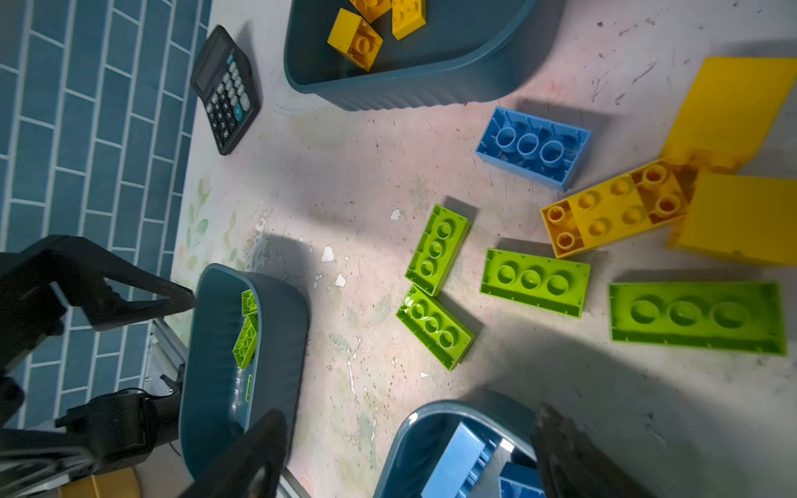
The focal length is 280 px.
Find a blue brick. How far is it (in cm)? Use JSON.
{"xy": [79, 109], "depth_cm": 49.7}
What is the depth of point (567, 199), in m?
0.17
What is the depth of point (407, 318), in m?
0.24
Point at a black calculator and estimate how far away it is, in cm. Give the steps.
Position in the image: (222, 81)
Opposite edges: (206, 40), (244, 132)
Apparent size = sqrt((244 - 206)^2 + (132 - 40)^2) = 100 px
Physical size: about 16.7 cm
Distance from the camera = focal length * physical size / apparent size = 280 * 16.7 / 100 = 46.8 cm
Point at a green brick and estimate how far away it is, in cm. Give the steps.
Position in the image: (446, 227)
Opposite edges: (418, 287), (454, 212)
Apparent size = sqrt((454 - 418)^2 + (287 - 212)^2) = 83 px
Physical size: about 6.4 cm
Distance from the camera = focal length * physical size / apparent size = 280 * 6.4 / 83 = 21.6 cm
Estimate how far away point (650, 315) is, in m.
0.15
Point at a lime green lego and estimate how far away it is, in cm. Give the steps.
Position in the image: (715, 315)
Opposite edges: (696, 347), (699, 283)
Apparent size = sqrt((699 - 696)^2 + (347 - 283)^2) = 64 px
Physical size: about 3.0 cm
Distance from the camera = focal length * physical size / apparent size = 280 * 3.0 / 64 = 13.1 cm
